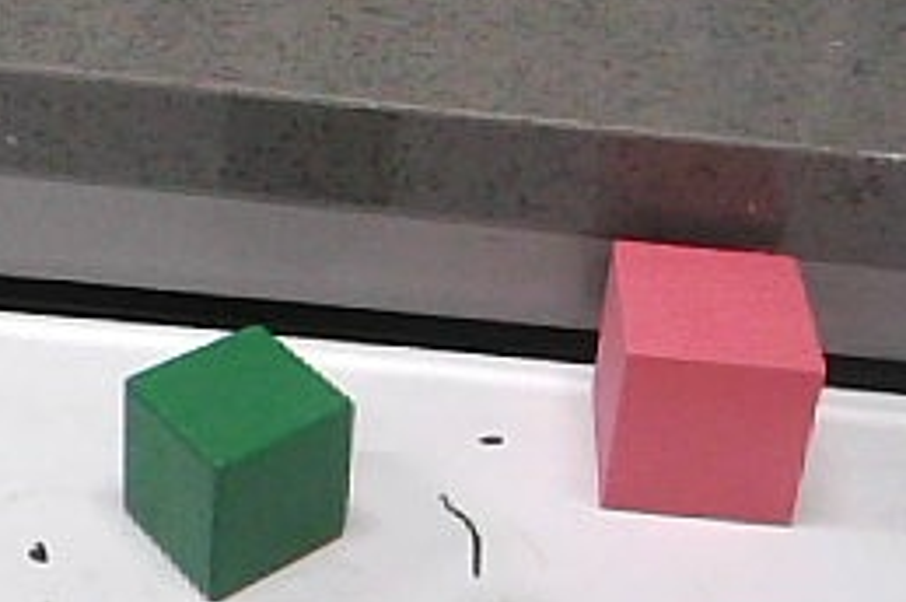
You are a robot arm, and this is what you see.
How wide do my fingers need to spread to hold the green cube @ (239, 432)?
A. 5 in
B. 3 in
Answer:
B
